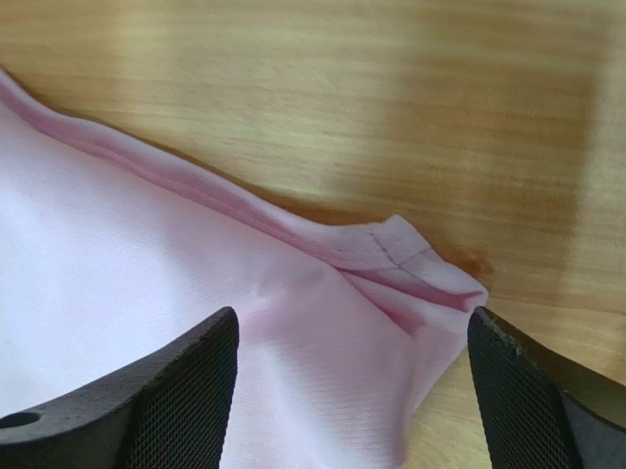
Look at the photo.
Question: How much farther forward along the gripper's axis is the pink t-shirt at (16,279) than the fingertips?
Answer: around 2.8 centimetres

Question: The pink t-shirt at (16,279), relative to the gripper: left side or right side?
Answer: left

